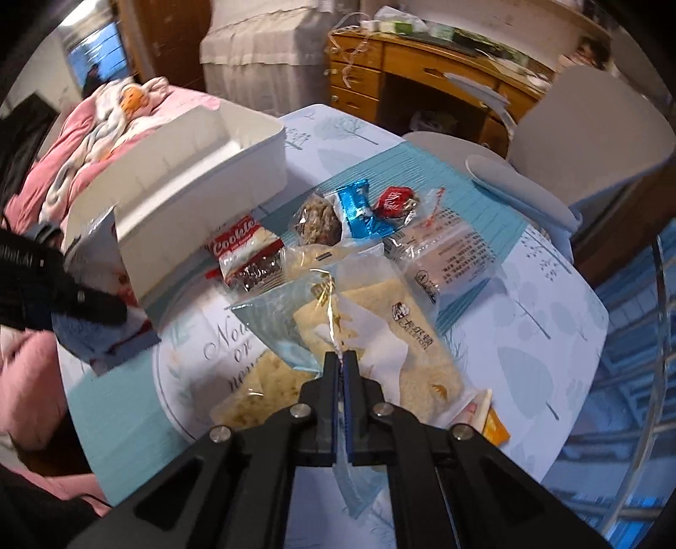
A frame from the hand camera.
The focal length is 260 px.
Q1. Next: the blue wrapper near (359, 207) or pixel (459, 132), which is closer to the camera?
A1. blue wrapper near (359, 207)

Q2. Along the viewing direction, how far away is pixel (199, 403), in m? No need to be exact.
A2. 0.20

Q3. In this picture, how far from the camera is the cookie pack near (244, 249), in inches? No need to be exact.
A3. 10

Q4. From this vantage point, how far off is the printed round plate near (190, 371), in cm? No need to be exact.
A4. 21

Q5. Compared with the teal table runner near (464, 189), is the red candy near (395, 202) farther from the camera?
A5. no

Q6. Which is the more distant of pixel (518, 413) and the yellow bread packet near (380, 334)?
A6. pixel (518, 413)

